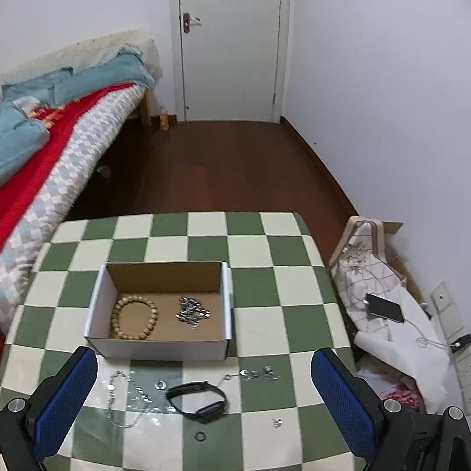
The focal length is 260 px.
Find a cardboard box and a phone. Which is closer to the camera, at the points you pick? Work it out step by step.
Cardboard box: at (161, 282), depth ~ 40.0 cm
Phone: at (380, 307), depth ~ 65.5 cm
Depths: 40.0 < 65.5
Closer: cardboard box
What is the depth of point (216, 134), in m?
1.876
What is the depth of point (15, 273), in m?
0.449
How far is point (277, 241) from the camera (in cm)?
49.4
